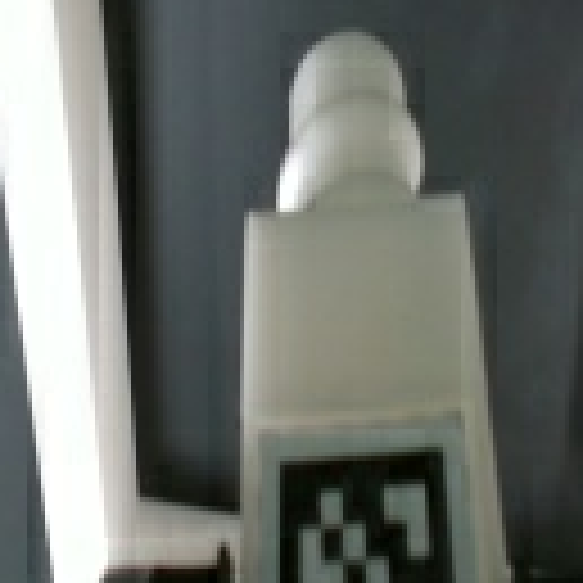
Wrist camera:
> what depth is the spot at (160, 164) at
Estimated at 231 mm.
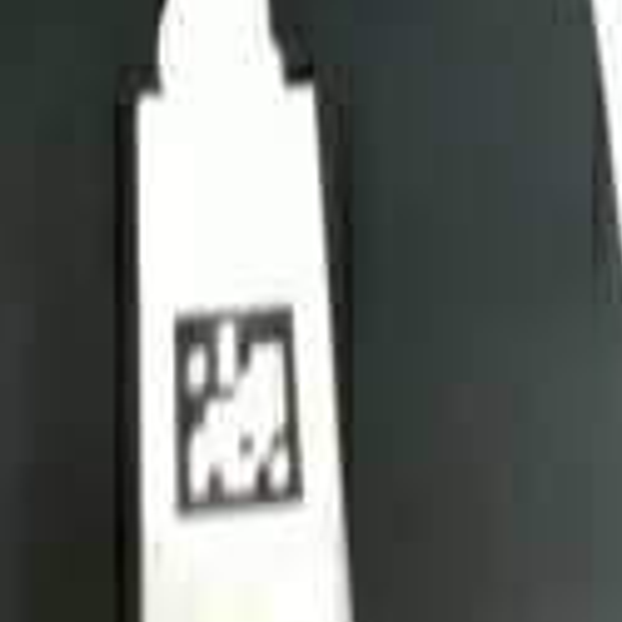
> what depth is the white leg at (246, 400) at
Estimated at 124 mm.
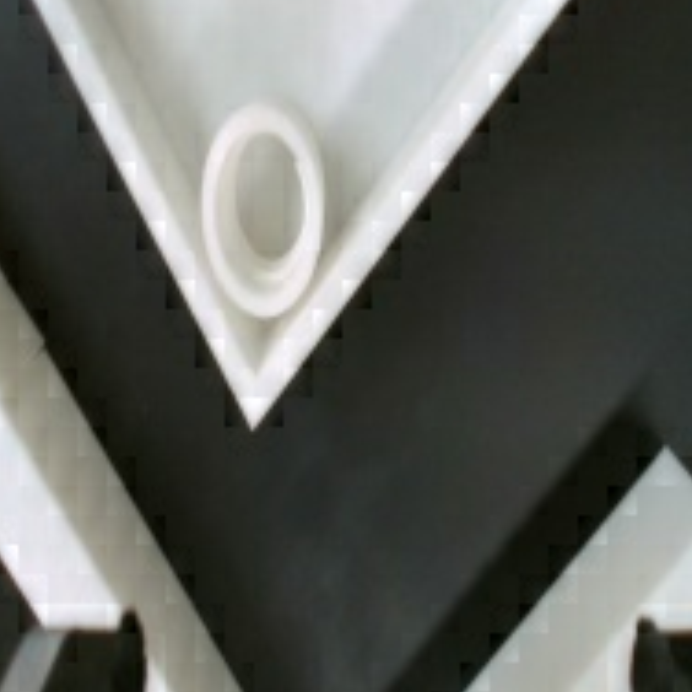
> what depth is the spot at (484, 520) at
Estimated at 204 mm.
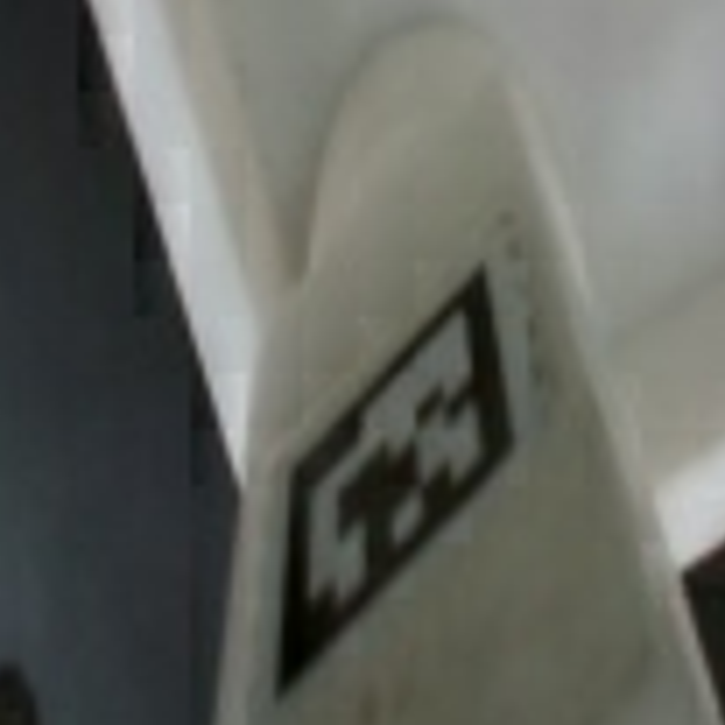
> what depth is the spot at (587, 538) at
Estimated at 67 mm.
